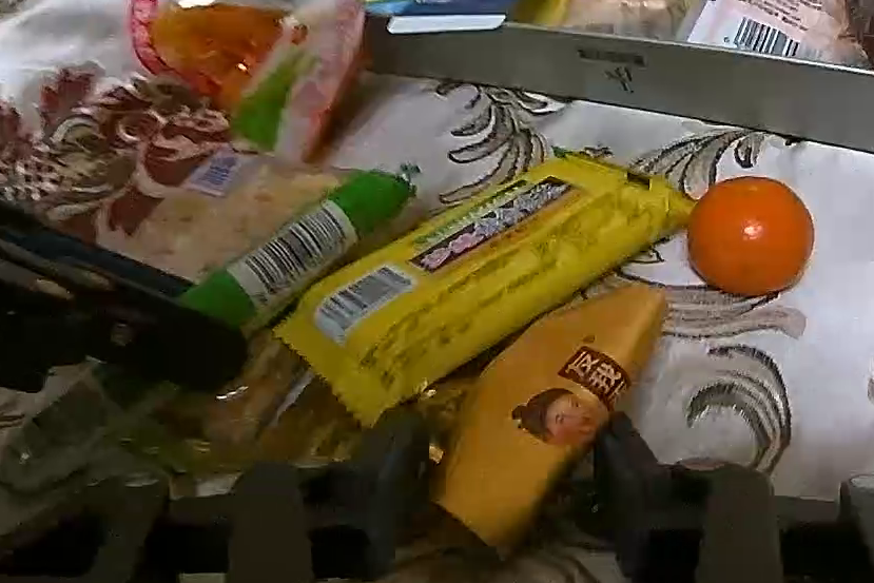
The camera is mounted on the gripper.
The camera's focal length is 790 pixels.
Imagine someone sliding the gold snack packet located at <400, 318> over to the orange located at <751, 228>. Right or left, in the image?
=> right
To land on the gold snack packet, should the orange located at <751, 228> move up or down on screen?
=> down
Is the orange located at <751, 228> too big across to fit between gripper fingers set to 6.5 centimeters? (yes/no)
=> no
